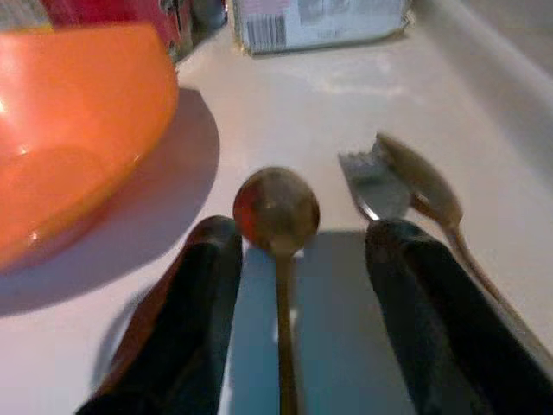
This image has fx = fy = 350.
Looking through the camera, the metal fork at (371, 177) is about 6.7 inches away.
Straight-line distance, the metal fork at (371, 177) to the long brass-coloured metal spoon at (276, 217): 2.1 inches.
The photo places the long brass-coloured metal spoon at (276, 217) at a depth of 6.0 inches.
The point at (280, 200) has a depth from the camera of 6.2 inches.
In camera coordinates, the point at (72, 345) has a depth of 5.2 inches.
